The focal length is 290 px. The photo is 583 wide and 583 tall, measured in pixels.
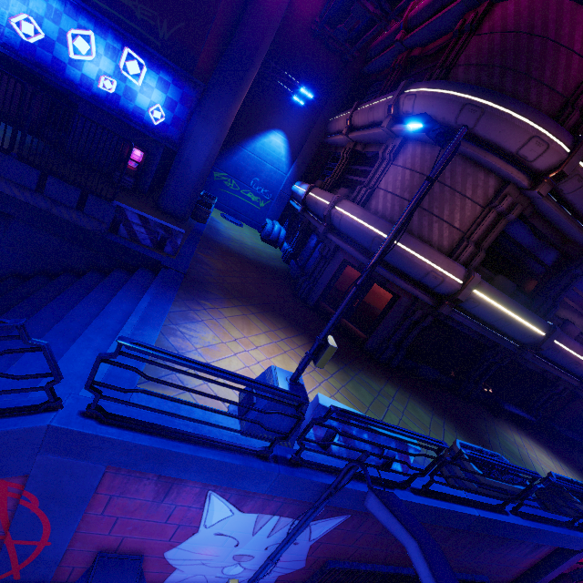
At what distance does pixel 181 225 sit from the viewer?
13484mm

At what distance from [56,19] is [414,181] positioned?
1483 cm

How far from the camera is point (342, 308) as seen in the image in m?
4.84

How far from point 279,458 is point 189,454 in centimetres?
145

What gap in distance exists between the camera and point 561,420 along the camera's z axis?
16750mm

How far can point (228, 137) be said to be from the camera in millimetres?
19359

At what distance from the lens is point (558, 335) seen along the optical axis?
38.3 ft

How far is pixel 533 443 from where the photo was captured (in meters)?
13.2

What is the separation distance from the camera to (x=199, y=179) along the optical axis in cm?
1360

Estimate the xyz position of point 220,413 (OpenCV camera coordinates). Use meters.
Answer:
(-0.98, 1.68, 4.03)

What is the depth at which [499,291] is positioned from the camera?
10625mm

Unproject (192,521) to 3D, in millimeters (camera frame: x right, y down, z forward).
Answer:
(-1701, 3958, 5016)

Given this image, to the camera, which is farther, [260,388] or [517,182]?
[517,182]

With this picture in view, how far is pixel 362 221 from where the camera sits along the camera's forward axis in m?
10.7

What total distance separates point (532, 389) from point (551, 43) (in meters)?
14.7

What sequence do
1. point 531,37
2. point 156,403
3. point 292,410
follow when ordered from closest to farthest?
point 156,403 → point 292,410 → point 531,37

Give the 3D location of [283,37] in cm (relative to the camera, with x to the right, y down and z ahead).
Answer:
(-47, -1537, 1766)

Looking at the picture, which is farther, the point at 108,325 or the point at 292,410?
the point at 108,325

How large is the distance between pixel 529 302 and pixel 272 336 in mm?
11107

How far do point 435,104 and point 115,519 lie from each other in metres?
13.2

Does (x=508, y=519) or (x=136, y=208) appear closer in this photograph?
(x=508, y=519)

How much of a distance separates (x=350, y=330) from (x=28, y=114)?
1207cm

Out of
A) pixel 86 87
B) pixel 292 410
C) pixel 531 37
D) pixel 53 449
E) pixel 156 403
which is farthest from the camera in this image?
pixel 86 87
